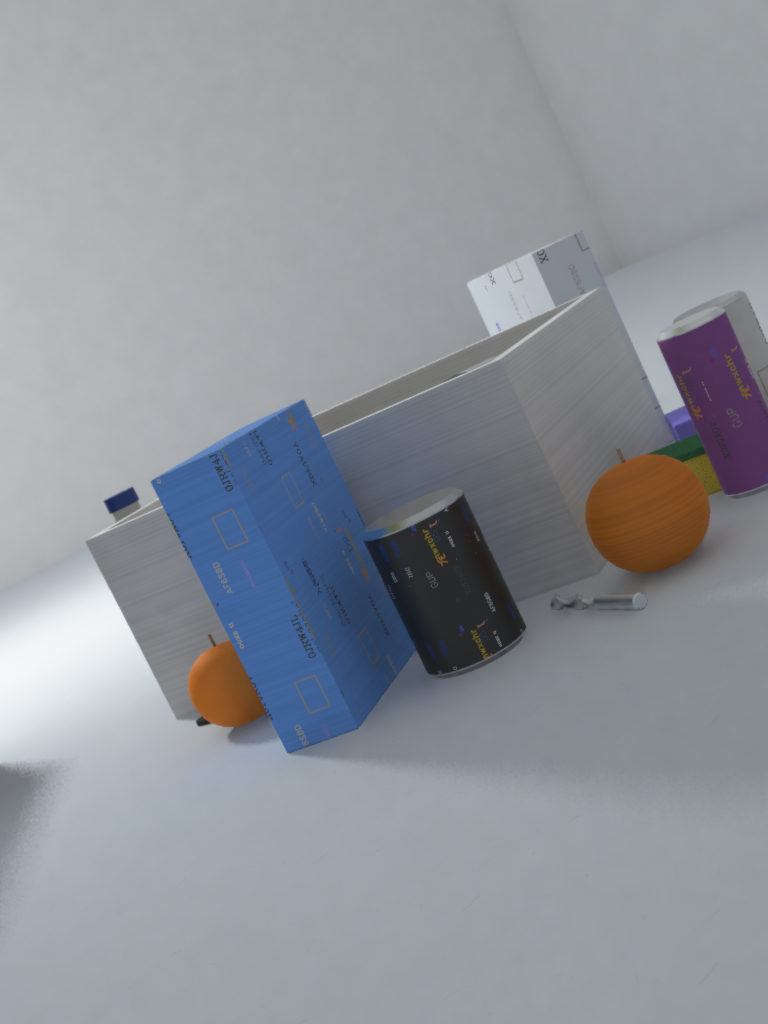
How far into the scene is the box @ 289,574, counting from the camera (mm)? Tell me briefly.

Close to 922 mm.

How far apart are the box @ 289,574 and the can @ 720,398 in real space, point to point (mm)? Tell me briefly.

My estimate is 340 mm.

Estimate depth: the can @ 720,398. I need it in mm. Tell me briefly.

It's about 1022 mm away.

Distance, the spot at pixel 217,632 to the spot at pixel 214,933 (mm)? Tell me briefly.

Close to 479 mm.

